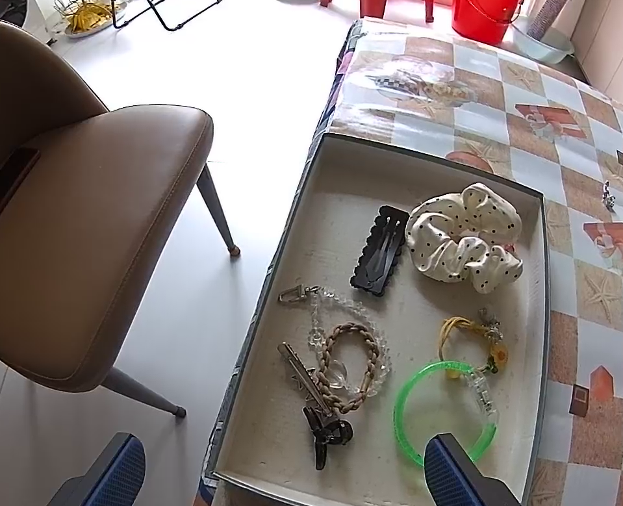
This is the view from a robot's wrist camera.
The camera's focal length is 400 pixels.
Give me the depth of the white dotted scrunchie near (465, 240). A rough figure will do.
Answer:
About 30 cm from the camera.
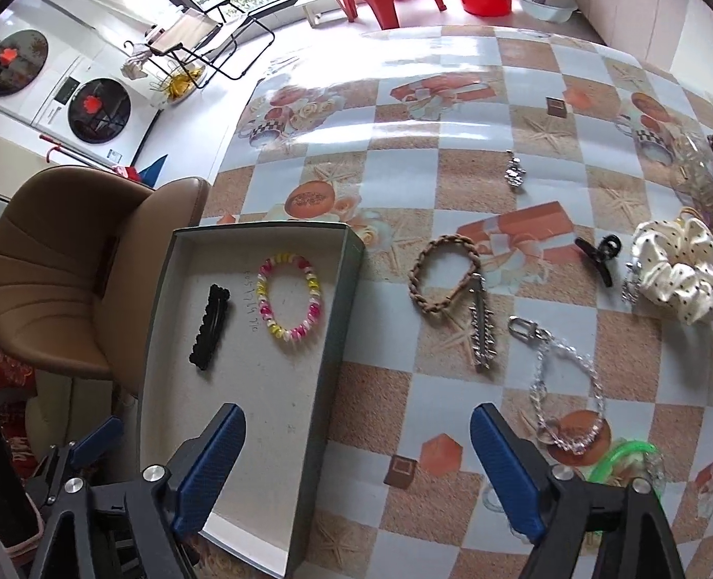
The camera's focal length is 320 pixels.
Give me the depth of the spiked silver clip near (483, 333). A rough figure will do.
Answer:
About 20 cm from the camera.
